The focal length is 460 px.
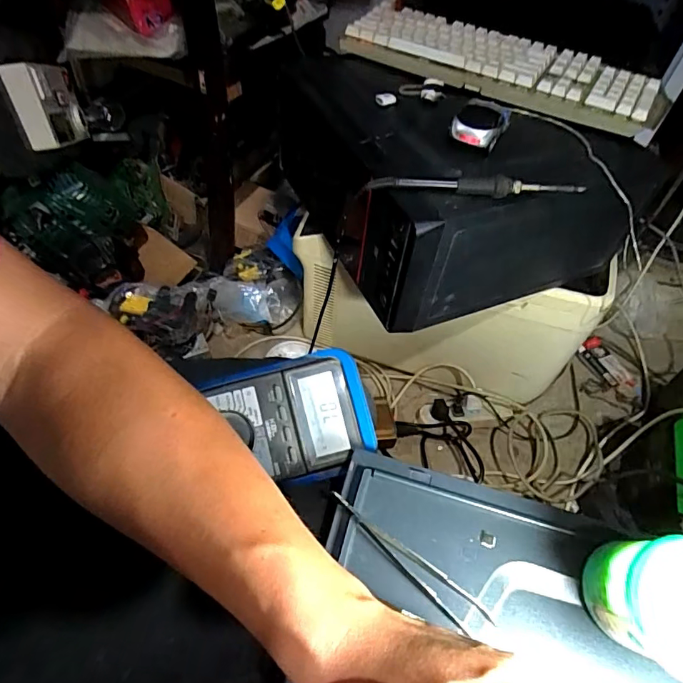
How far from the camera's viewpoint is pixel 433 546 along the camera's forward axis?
11.31 inches

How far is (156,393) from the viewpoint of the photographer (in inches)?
9.55

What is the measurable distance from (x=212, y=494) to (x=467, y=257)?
40.3 cm

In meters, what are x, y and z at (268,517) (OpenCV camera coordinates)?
(-0.035, 0.085, 0.224)

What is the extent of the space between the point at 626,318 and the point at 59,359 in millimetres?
1116

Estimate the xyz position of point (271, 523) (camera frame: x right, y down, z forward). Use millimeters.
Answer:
(-33, 87, 222)

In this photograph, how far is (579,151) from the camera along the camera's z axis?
56.6 cm

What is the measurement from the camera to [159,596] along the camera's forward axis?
11.48 inches

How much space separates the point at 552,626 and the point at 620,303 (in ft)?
3.069

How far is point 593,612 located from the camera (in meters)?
0.266

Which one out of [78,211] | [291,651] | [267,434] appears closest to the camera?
[291,651]

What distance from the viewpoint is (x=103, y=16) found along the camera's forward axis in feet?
2.145

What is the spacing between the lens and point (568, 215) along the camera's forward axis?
51.6 cm

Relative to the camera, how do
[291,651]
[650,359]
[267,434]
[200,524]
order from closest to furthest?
[291,651]
[200,524]
[267,434]
[650,359]

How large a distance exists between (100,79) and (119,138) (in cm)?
12.0

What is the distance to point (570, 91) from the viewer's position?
58.3 cm

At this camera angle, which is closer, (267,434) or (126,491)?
(126,491)

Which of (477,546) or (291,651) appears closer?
(291,651)

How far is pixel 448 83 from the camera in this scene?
638mm

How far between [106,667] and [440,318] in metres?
0.471

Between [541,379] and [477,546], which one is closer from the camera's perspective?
[477,546]

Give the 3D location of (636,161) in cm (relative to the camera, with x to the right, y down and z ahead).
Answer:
(37.2, -22.7, 58.5)

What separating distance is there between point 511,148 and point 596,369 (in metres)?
0.617
